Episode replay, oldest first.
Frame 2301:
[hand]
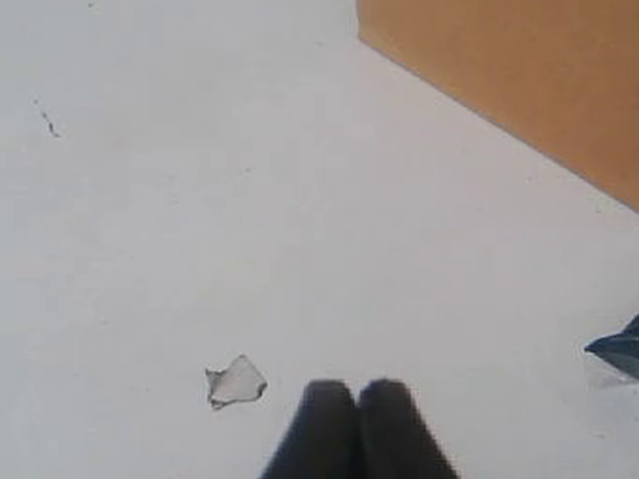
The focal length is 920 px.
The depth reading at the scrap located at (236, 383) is 32 centimeters.
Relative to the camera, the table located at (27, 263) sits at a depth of 39 centimeters.
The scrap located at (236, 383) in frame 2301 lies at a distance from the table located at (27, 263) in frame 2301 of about 12 centimeters.
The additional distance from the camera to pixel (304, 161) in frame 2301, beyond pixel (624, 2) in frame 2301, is 10 centimeters.
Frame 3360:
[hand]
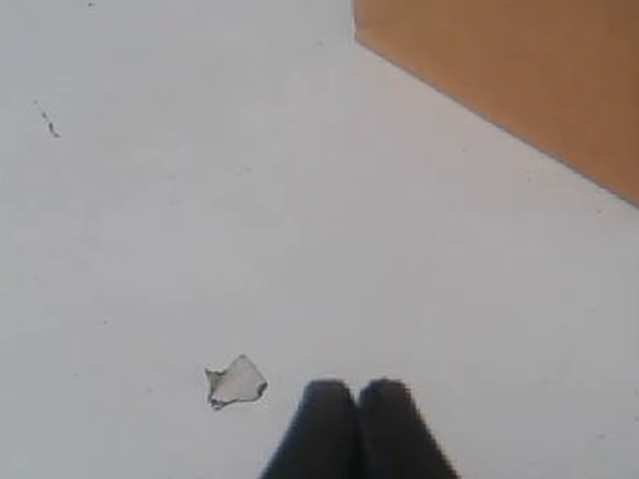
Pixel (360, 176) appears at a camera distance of 41 centimeters.
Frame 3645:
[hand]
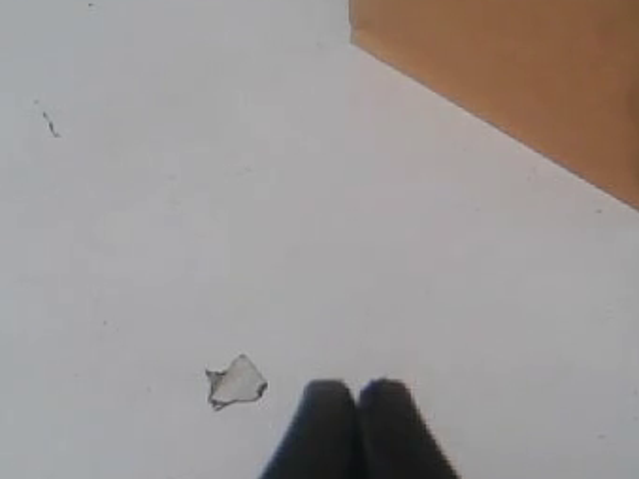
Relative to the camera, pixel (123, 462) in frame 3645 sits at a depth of 31 centimeters.
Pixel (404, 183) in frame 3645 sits 40 centimeters from the camera.
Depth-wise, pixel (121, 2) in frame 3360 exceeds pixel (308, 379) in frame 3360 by 26 centimeters.
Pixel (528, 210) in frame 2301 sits 37 centimeters from the camera.
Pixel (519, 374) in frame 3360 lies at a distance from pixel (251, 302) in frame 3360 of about 11 centimeters.
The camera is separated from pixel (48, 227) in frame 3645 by 41 centimeters.
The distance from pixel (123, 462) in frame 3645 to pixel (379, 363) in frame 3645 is 9 centimeters.
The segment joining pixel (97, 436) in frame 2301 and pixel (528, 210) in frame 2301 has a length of 19 centimeters.
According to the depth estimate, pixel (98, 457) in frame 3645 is 31 centimeters from the camera.
